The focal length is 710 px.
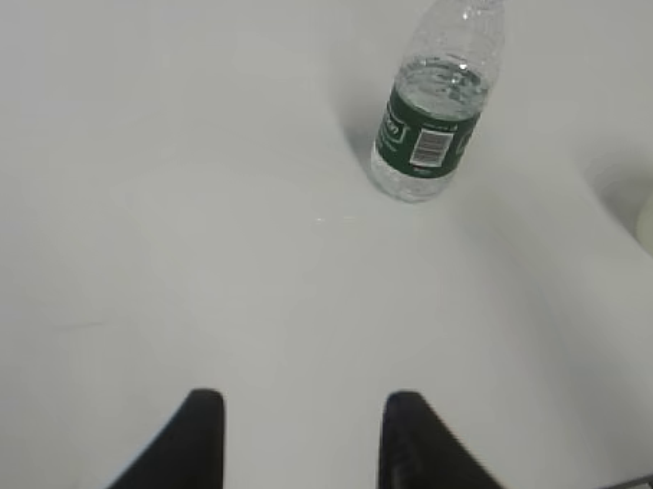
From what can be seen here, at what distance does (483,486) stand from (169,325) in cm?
33.0

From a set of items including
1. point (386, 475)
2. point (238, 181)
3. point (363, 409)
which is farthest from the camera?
point (238, 181)

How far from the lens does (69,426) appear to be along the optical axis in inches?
13.94

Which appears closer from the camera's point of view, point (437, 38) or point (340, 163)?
point (437, 38)

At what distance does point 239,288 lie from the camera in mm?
424

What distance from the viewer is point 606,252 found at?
488 mm

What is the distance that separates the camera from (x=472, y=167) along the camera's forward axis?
0.523 meters

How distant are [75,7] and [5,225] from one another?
0.770 feet

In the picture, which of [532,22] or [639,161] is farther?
[532,22]

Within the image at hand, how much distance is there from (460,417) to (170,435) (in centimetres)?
31.5

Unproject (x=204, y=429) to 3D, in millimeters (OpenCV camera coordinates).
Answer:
(-17, 26, 100)

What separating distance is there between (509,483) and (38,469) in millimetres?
236

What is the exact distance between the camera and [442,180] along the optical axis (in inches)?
18.50

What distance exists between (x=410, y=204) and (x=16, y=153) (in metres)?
0.267

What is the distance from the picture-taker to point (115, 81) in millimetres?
525

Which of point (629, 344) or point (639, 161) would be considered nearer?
point (629, 344)

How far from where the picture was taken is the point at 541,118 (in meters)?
0.572

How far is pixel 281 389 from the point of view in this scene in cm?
38.6

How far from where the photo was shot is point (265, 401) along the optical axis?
1.245 ft

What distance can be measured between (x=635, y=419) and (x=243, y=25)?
41.6 centimetres

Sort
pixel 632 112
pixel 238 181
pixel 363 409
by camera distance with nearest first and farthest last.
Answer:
pixel 363 409
pixel 238 181
pixel 632 112

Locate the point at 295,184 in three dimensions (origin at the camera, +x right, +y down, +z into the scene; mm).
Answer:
(-21, -41, 485)

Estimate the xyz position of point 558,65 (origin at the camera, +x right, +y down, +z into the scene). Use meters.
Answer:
(0.200, -0.155, 0.622)
